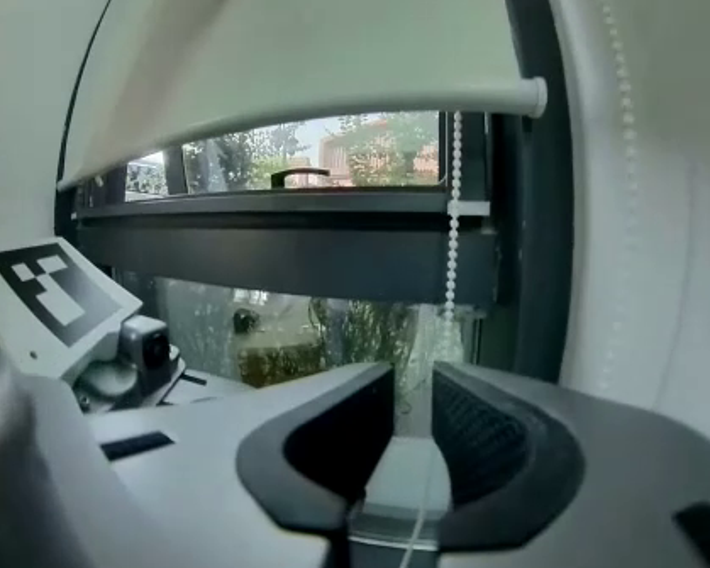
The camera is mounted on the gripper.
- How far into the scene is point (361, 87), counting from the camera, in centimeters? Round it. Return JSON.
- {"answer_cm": 12}
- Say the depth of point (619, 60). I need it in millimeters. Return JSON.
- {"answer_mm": 48}
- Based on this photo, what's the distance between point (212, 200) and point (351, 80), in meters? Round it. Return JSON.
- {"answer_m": 0.19}
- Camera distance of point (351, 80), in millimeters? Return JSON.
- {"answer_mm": 123}
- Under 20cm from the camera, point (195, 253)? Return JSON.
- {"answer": false}
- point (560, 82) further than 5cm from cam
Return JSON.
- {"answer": true}
